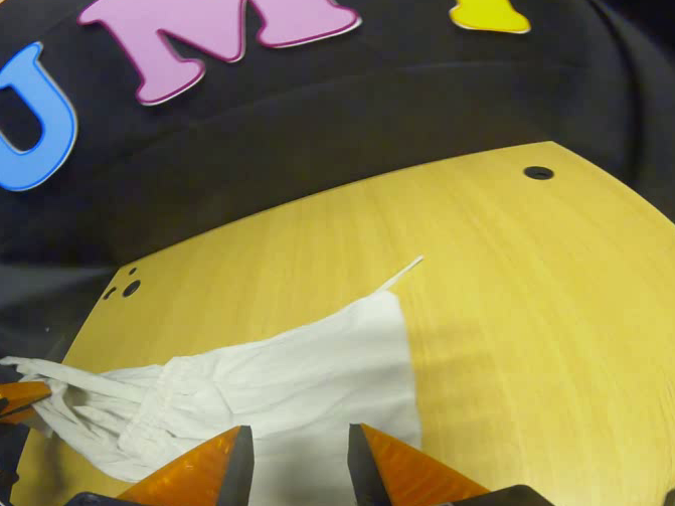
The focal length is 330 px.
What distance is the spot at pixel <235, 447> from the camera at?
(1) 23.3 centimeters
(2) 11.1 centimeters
2

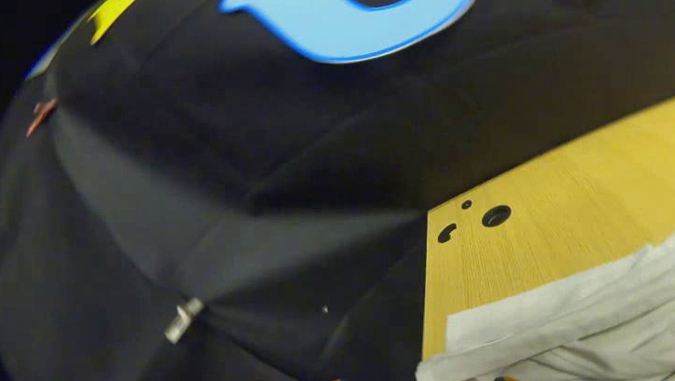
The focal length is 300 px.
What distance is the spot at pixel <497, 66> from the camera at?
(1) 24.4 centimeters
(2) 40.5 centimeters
2

